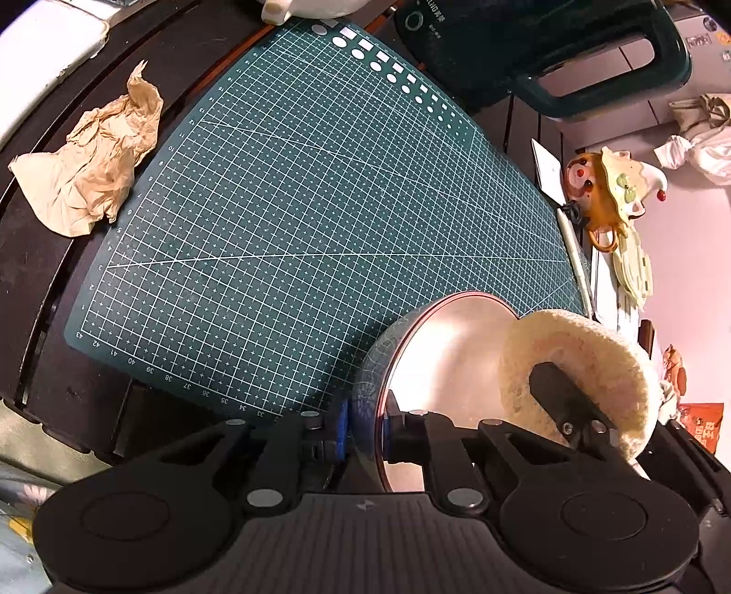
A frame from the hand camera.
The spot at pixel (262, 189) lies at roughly 17 cm from the camera.
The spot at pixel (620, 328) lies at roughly 43 cm from the camera.
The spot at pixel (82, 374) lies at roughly 12 cm from the camera.
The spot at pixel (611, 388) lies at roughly 11 cm from the camera.
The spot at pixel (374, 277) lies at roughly 20 cm from the camera.
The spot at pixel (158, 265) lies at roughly 14 cm from the camera.
